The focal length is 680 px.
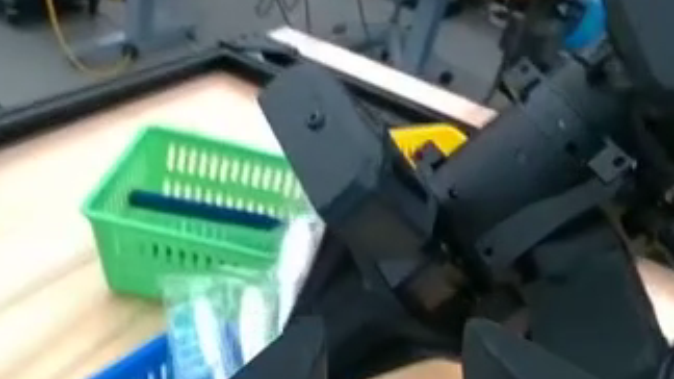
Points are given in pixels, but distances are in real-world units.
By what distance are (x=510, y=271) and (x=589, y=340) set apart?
0.030m

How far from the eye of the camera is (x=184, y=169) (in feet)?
1.440

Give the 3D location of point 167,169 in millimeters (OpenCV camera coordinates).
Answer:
(-110, -12, 438)

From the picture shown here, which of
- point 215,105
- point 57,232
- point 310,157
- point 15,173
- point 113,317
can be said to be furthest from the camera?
point 215,105

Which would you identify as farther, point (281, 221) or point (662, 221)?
point (281, 221)

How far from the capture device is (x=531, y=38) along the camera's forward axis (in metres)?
2.163

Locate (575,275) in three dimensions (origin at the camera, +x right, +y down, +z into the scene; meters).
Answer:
(0.070, 0.025, 0.195)

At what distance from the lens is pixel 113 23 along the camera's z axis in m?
3.136

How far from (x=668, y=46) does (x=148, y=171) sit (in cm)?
34.3

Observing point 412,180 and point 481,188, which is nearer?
point 412,180

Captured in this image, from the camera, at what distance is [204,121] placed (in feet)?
1.906

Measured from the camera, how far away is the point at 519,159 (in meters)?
0.205

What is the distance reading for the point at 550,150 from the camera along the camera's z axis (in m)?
0.202

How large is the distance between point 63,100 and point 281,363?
19.18 inches

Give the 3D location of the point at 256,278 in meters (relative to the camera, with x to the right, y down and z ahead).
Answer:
(-0.034, 0.038, 0.285)

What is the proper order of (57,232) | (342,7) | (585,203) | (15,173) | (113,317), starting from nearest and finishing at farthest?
(585,203)
(113,317)
(57,232)
(15,173)
(342,7)

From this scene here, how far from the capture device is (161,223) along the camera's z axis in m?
0.416

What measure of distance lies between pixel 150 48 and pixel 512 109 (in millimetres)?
2932

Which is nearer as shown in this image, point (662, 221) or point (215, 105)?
point (662, 221)

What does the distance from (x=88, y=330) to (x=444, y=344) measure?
209 mm

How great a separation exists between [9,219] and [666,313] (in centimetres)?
45.3

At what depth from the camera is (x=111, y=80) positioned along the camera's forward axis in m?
0.567

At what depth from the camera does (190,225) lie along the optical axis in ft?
1.390
